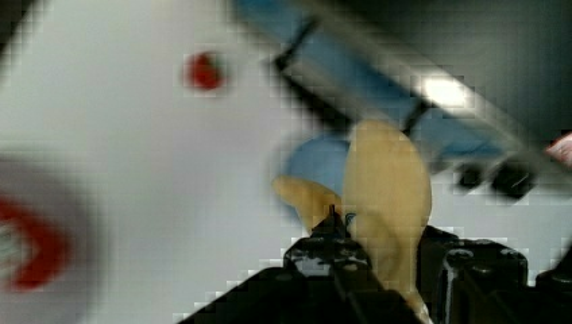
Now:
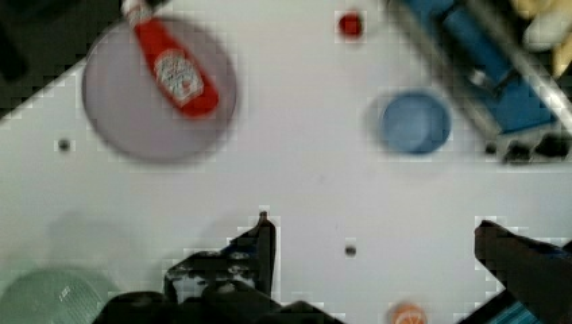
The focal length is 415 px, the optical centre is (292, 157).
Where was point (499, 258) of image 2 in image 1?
on the gripper
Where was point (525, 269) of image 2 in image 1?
on the gripper
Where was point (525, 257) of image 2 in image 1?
on the gripper
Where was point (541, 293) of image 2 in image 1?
on the gripper
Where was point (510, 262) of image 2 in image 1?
on the gripper
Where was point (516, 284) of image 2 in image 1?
on the gripper
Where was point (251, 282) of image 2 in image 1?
on the gripper
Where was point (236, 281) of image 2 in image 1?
on the gripper
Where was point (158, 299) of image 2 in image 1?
on the gripper
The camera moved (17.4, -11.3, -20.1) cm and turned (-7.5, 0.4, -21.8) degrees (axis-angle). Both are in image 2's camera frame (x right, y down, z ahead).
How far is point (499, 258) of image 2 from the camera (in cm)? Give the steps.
In image 1: it moves with the camera, so can't triangulate
Depth by eye ≈ 15.2 cm
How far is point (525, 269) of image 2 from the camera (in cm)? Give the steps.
In image 1: it moves with the camera, so can't triangulate
Depth by eye ≈ 13.4 cm
